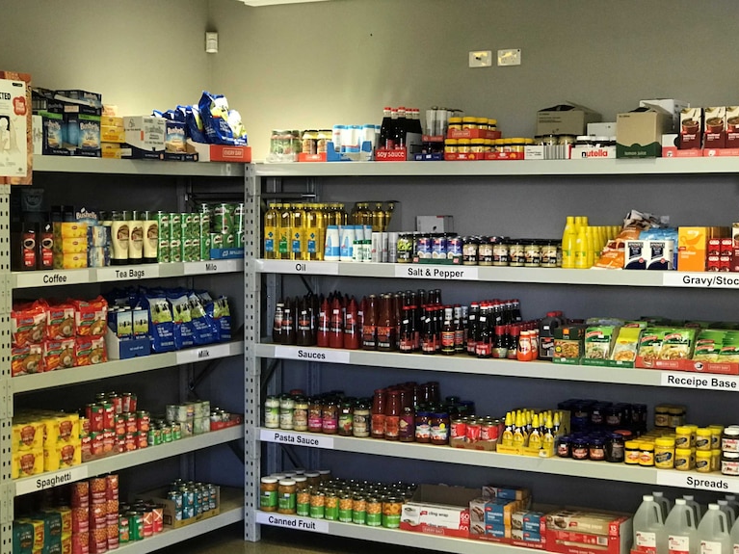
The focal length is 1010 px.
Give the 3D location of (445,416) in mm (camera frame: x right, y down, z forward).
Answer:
(394, 724, 5257)

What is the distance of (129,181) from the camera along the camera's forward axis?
19.3ft

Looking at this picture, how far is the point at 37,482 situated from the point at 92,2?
264 centimetres

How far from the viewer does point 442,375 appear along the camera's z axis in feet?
18.8

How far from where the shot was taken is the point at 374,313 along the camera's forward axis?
543 centimetres

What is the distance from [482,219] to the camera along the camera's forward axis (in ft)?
18.3

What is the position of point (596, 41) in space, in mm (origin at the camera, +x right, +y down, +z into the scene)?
(1172, -1212, 5227)

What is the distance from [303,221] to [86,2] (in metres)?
1.67

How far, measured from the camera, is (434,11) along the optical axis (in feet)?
18.5

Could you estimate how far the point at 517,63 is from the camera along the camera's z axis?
542 centimetres

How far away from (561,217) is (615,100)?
2.15 ft

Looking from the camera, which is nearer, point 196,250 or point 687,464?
point 687,464

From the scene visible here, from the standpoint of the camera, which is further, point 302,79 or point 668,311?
point 302,79

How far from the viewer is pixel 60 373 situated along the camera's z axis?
465cm

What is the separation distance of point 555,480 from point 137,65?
3315 millimetres

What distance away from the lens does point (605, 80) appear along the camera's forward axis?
205 inches

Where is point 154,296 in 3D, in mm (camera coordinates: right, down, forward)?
(-1156, 104, 5461)

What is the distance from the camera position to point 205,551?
5652mm

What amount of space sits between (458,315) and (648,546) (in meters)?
1.47

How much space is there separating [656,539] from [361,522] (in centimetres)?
156

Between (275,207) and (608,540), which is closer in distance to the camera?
(608,540)
